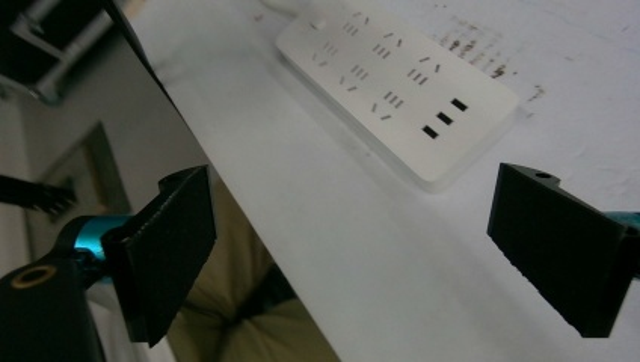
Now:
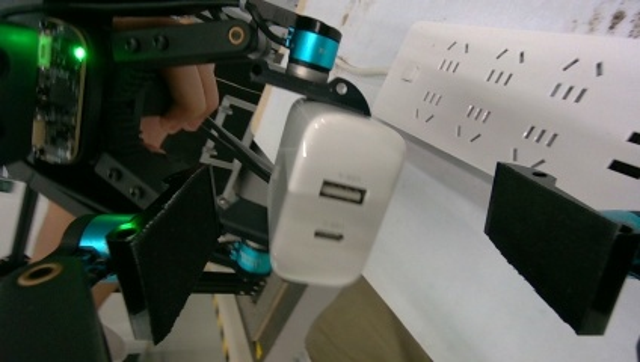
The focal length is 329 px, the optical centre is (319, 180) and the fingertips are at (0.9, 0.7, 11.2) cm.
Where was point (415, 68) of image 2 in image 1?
[324, 20]
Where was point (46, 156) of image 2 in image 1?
out of view
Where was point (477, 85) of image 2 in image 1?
[365, 51]
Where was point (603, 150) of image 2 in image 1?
[422, 118]
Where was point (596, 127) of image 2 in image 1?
[424, 103]
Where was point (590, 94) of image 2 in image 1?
[428, 82]
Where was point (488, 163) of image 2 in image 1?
[356, 110]
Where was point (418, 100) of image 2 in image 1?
[319, 46]
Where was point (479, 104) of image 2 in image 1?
[361, 65]
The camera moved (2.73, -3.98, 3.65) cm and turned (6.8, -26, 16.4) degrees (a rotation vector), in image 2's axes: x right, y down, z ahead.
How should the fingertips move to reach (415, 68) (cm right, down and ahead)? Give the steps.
In image 1: (324, 20)
Lens distortion: small
Corrected for the turn = (324, 20) rotated by (-6.8, 26, -16.4) degrees = (435, 38)
Parallax in y = 38 - 68 = -30 px
Pixels from centre = 38 - 180 = -142 px
Depth = (focal length * move down - pixels from centre * move ahead) / parallax = (329 * (-3.98) - (-142) * 3.65) / (-30) = (-1309.42 - (-518.3)) / (-30) = -791.12 / (-30) = 26.4 cm
Right of the camera = (x - centre x) * depth / focal length = (415 - 319) * 26.4 / 329 = 7.7 cm
Down from the camera = (y - centre y) * depth / focal length = (68 - 180) * 26.4 / 329 = -9.0 cm
Offset = (right, down, depth) - fingertips = (7.7, -9.0, 26.4) - (0.9, 0.7, 11.2) = (6.8, -9.7, 15.2) cm
Between the fingers? no
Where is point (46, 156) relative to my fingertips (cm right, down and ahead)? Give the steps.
In image 1: out of view, so can't triangulate
Depth by eye ~ 9.8 cm
Right of the camera = (x - centre x) * depth / focal length = (46 - 319) * 9.8 / 329 = -8.1 cm
Down from the camera = (y - centre y) * depth / focal length = (156 - 180) * 9.8 / 329 = -0.7 cm
Offset = (right, down, depth) - fingertips = (-8.1, -0.7, 9.8) - (0.9, 0.7, 11.2) = (-9.0, -1.4, -1.4) cm
Between the fingers? no
